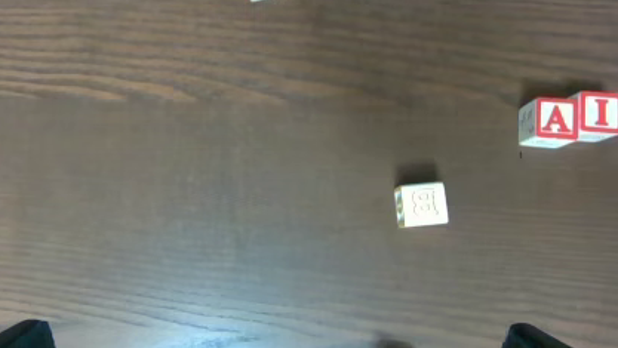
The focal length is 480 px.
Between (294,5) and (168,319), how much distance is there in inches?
10.73

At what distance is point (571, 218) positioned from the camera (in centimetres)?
37.8

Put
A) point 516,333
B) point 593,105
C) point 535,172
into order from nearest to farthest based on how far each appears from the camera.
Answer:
point 516,333 → point 593,105 → point 535,172

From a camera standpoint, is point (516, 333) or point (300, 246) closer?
point (516, 333)

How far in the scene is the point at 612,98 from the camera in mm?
359

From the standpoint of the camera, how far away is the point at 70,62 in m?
0.39

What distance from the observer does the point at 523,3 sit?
40.0 cm

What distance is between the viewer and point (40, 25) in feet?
1.30

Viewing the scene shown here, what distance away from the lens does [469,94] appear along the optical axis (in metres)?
0.39

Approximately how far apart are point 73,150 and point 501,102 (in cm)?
34.6

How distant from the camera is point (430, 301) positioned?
1.211 feet

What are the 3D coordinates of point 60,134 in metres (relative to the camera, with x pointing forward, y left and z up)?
(0.385, 0.207, 0.033)

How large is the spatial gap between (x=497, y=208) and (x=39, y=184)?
0.36 meters

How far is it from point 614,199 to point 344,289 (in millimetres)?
215

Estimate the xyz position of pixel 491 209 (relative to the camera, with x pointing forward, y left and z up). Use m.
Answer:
(0.378, -0.138, -0.027)

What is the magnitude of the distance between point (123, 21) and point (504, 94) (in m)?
0.32

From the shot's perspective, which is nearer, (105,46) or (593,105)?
(593,105)

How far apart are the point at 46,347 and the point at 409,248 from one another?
1.020ft

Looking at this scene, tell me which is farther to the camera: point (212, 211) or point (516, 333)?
point (212, 211)

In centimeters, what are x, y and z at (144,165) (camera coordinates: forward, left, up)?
(38.1, 13.4, 0.7)

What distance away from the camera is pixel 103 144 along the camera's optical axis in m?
0.38

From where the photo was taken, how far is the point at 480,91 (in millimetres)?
390

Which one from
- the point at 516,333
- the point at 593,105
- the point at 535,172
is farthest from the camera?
the point at 535,172
